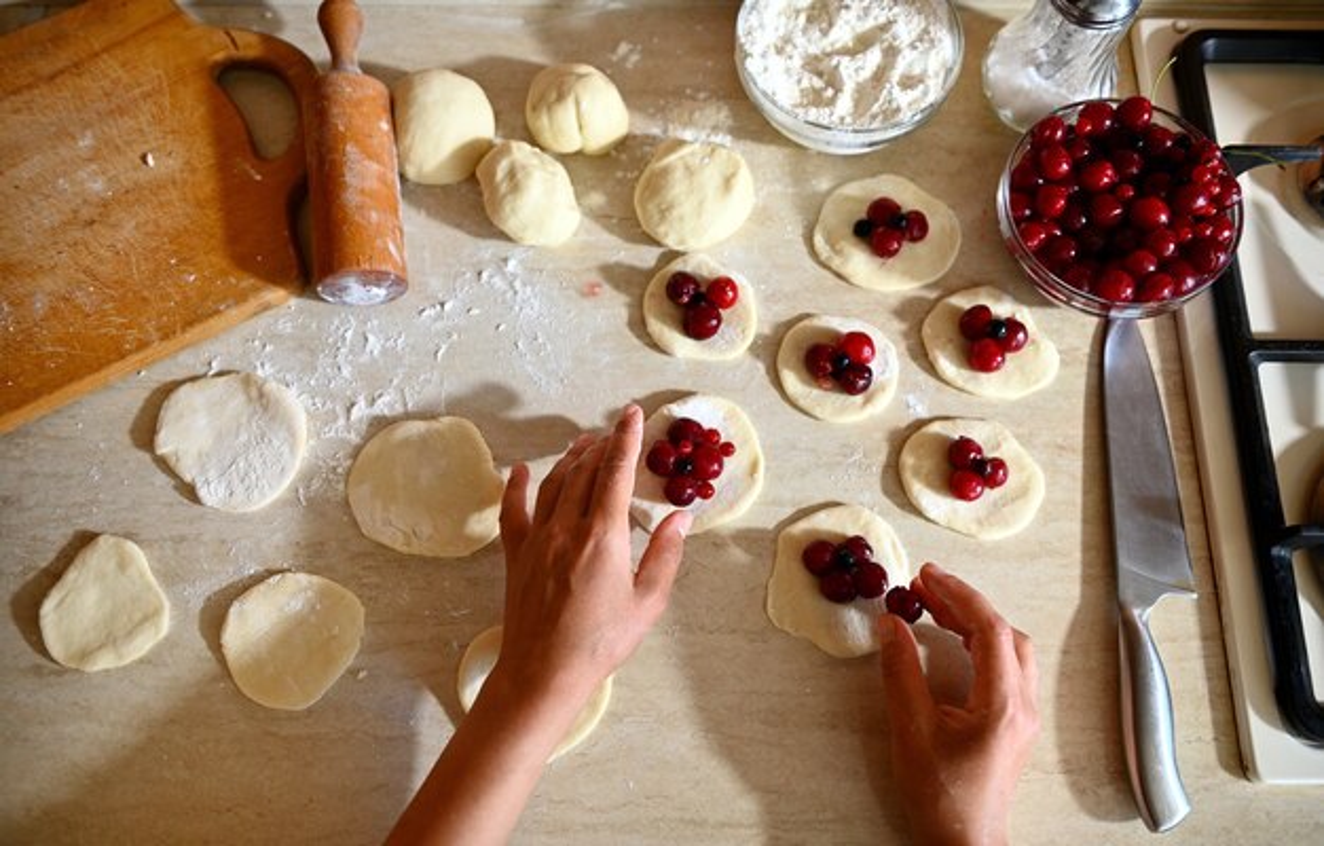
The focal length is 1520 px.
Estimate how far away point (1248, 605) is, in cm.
89.9
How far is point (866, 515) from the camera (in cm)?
91.3
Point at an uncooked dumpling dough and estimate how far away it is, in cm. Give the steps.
Location: (804, 586)
Edges: (815, 644), (855, 506)
Size in pixels = √((855 - 815)² + (644 - 506)²) = 144 px
Real size ≈ 8.5 cm
Distance from the camera = focal length × real size / size in pixels = 1520 × 8.5 / 144 = 89.7 cm
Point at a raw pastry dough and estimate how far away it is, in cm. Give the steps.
Location: (428, 489)
Edges: (350, 474), (500, 502)
Size in pixels = √((500 - 350)² + (502 - 474)²) = 153 px
Real size ≈ 9.1 cm
Distance from the camera = focal length × real size / size in pixels = 1520 × 9.1 / 153 = 90.4 cm
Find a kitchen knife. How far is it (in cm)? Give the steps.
Location: (1143, 565)
Edges: (1126, 320), (1160, 828)
Size in pixels = √((1160 - 1126)² + (828 - 320)²) = 509 px
Real size ≈ 30.5 cm
Distance from the camera = focal length × real size / size in pixels = 1520 × 30.5 / 509 = 91.1 cm
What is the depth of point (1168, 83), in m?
1.001
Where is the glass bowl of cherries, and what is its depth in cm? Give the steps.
Location: (1119, 208)
Edges: (1001, 180), (1240, 235)
Size in pixels = √((1240 - 1001)² + (235 - 180)²) = 245 px
Real size ≈ 14.9 cm
Distance from the camera = focal length × real size / size in pixels = 1520 × 14.9 / 245 = 92.4 cm
